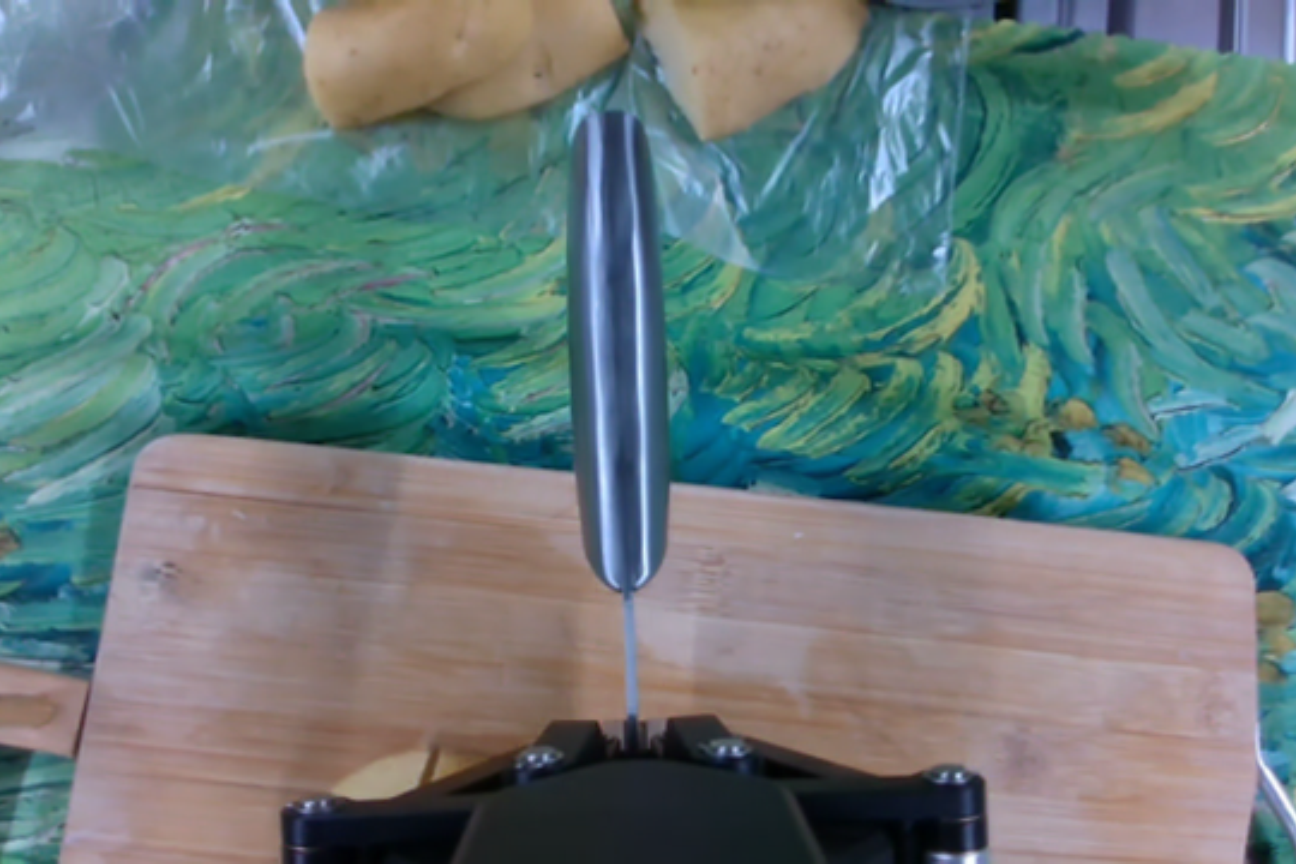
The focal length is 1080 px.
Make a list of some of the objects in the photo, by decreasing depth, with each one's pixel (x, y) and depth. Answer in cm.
- potato: [570, 42], 35.6 cm
- potato: [728, 66], 35.4 cm
- potato: [370, 61], 34.6 cm
- wooden cutting board: [284, 620], 31.5 cm

